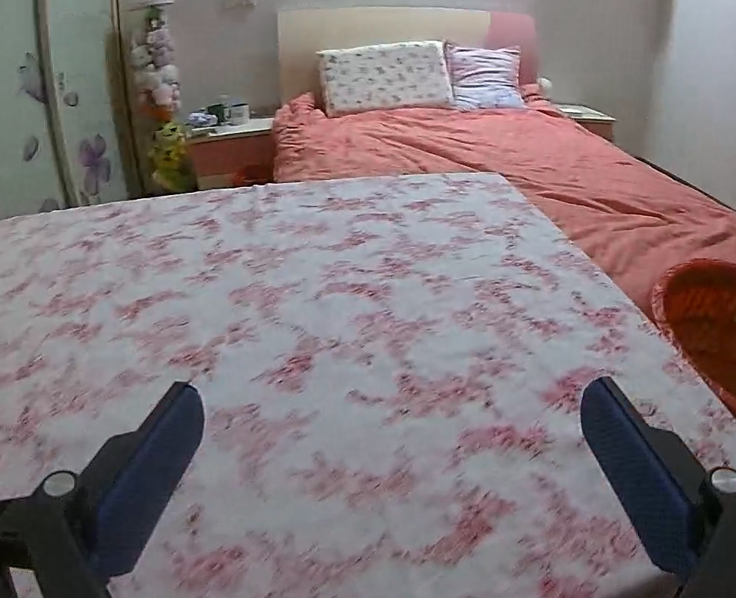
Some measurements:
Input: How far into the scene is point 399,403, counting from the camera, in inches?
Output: Around 11.6 in.
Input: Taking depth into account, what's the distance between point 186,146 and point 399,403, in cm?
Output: Somewhere around 226.0 cm.
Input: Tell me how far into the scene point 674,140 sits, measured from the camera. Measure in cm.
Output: Somewhere near 255.5 cm.
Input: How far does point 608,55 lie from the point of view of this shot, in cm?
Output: Looks like 245.6 cm.
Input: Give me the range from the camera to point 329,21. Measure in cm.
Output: Maybe 207.3 cm.
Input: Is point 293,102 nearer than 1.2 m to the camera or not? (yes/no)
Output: no
